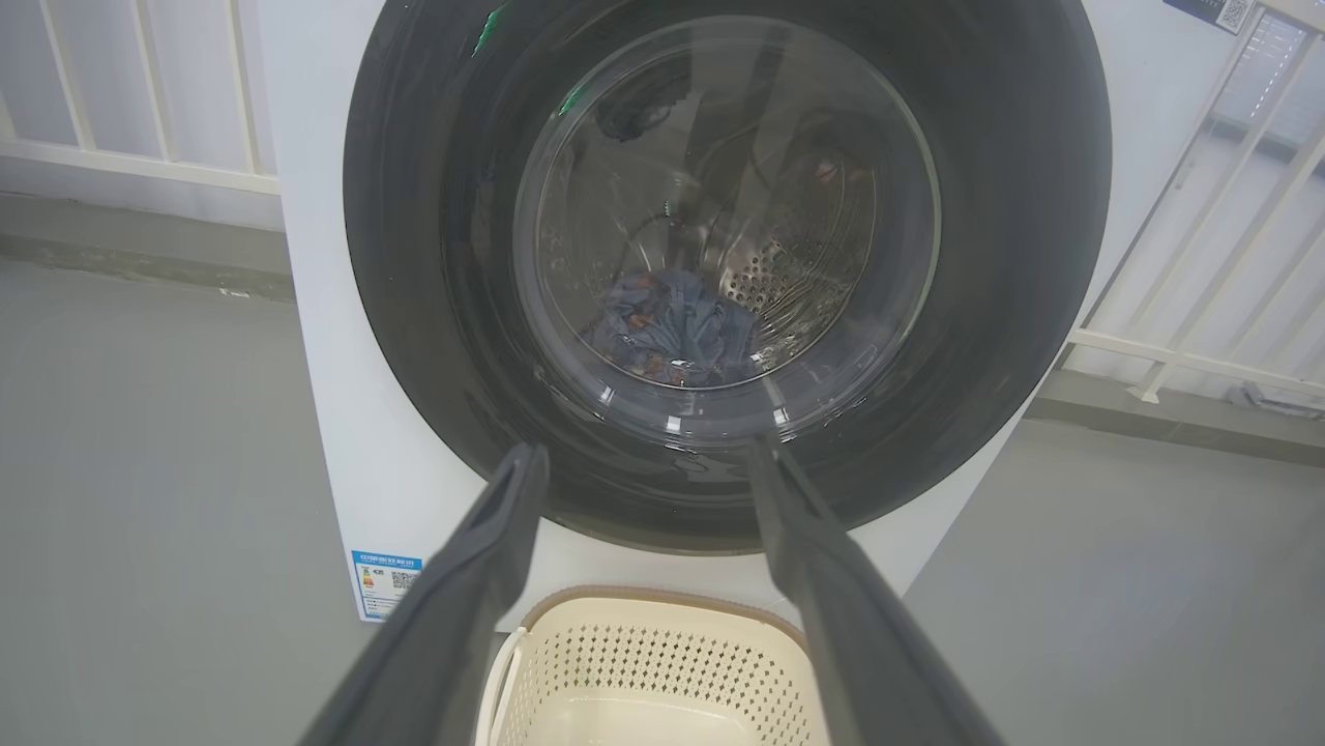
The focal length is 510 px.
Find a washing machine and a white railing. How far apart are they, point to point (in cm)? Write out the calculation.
Washing machine: at (531, 216), depth ≈ 32.9 cm
White railing: at (136, 167), depth ≈ 88.1 cm
Difference across the image ≈ 92.4 cm
Depth difference = 88.1 - 32.9 = 55.2 cm
Distance = √(difference across the image² + depth difference²) = √(92.4² + 55.2²) = 107.6 cm
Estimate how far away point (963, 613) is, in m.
0.674
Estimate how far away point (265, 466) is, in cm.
68.1
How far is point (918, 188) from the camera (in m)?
0.322
